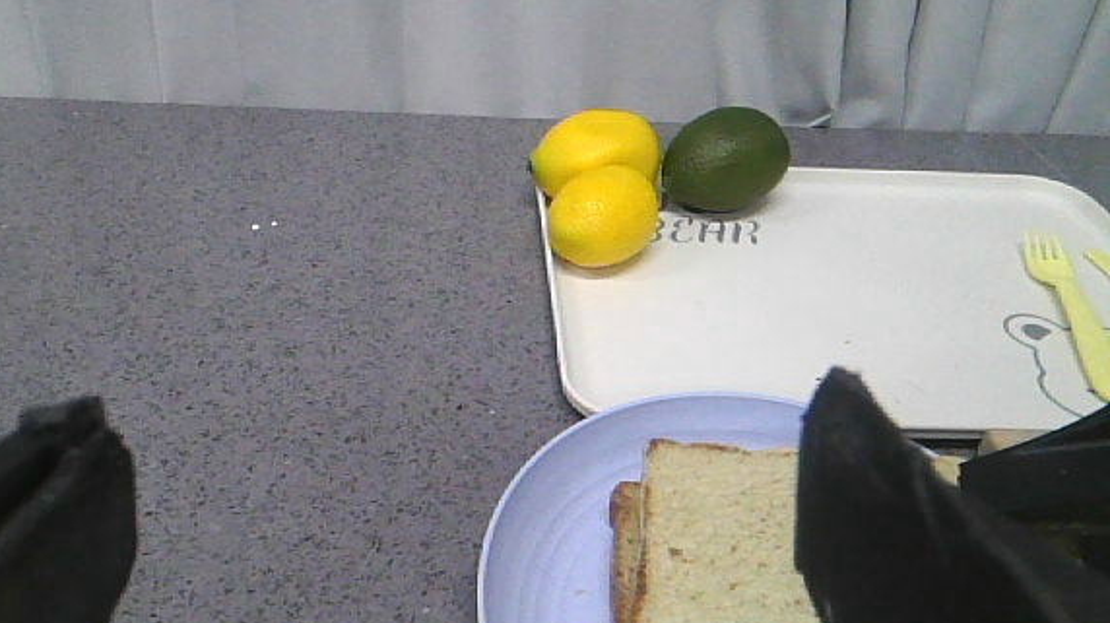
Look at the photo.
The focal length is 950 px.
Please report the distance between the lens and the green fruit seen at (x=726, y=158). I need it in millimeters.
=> Looks like 595mm.
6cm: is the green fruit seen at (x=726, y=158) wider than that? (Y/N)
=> Y
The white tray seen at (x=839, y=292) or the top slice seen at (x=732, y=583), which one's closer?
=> That would be the top slice.
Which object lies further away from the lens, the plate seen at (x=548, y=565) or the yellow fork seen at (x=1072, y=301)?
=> The yellow fork lies farther out.
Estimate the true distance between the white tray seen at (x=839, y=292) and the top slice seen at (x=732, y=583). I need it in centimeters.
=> Approximately 26.7cm.
